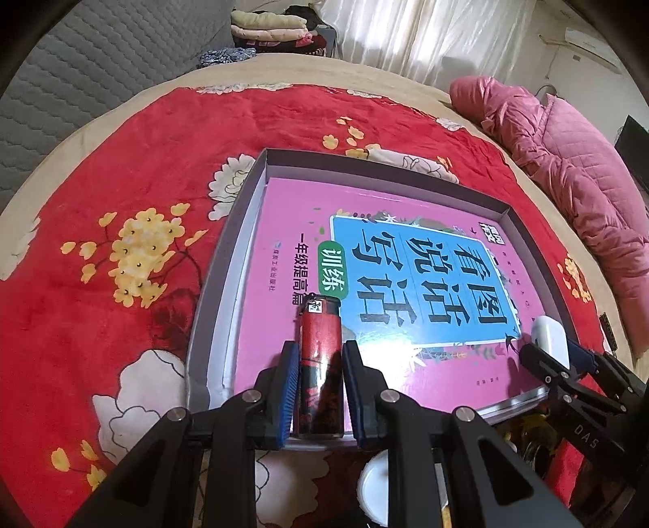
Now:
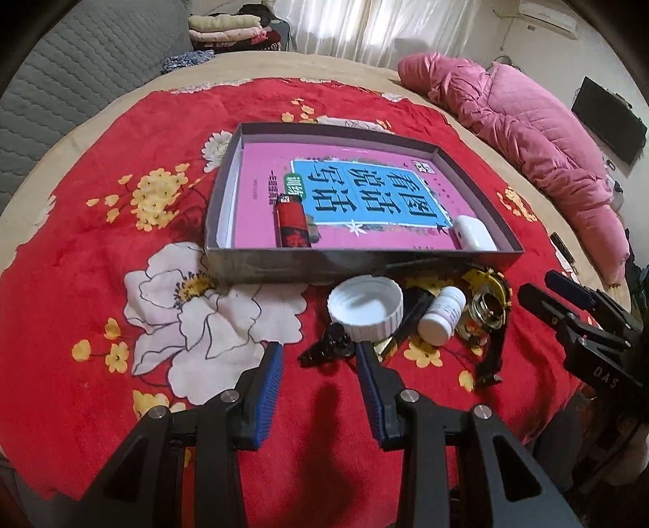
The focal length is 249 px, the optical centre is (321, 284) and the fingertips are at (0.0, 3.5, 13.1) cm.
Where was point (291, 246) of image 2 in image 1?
[315, 407]
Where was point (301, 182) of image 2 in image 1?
[342, 260]
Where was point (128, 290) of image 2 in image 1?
[98, 417]
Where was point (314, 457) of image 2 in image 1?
out of view
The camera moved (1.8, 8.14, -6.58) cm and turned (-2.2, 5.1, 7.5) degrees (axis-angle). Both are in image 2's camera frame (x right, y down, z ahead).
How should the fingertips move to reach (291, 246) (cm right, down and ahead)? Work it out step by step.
Same point in image 1: (315, 407)
Lens distortion: small
Corrected for the turn = (315, 407) rotated by (2.2, -5.1, -7.5) degrees = (308, 397)
Disparity in y = 397 - 246 = 151 px
Pixels from centre = 397 - 284 = 113 px
Depth = (focal length * move down - pixels from centre * move ahead) / disparity = (249 * 8.14 - 113 * (-6.58)) / 151 = (2026.86 - (-743.54)) / 151 = 2770.4 / 151 = 18.3 cm
Right of the camera = (x - centre x) * depth / focal length = (291 - 321) * 18.3 / 249 = -2.2 cm
Down from the camera = (y - centre y) * depth / focal length = (246 - 284) * 18.3 / 249 = -2.8 cm
Offset = (right, down, depth) - fingertips = (-2.2, -2.8, 18.3) - (0.0, 3.5, 13.1) = (-2.2, -6.3, 5.2) cm
Between the fingers? no
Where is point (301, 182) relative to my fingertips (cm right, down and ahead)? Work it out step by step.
Same point in image 1: (342, 260)
Lens distortion: too large to triangulate
Depth: about 24.2 cm
Right of the camera: about -2.1 cm
Down from the camera: about -10.6 cm
Offset = (right, down, depth) - fingertips = (-2.1, -10.6, 24.2) - (0.0, 3.5, 13.1) = (-2.1, -14.1, 11.1) cm
Between the fingers? no
